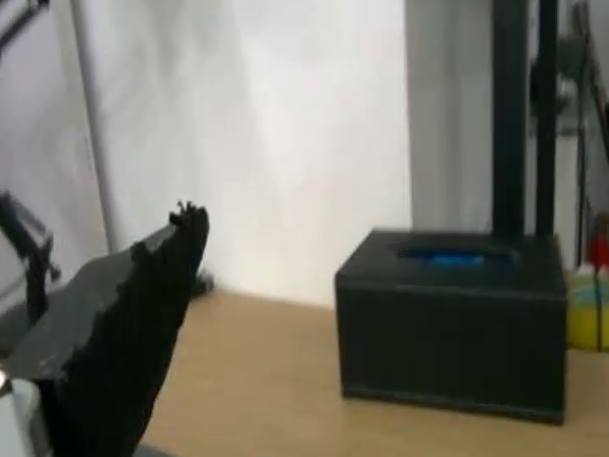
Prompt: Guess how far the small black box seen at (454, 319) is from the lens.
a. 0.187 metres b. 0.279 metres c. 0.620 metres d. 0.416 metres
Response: d.

